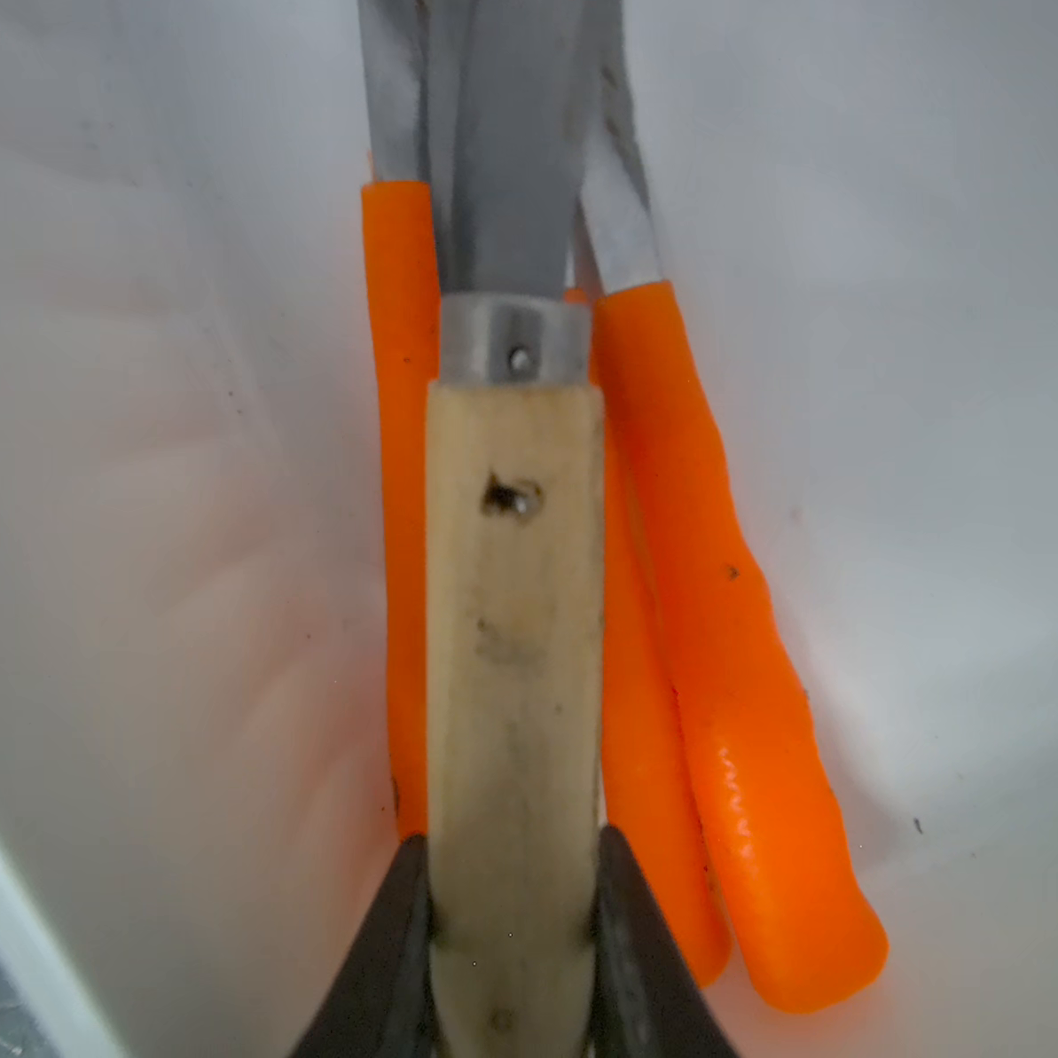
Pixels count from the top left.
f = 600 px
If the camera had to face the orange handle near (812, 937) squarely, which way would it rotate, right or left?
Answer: right
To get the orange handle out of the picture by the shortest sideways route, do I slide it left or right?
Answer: right
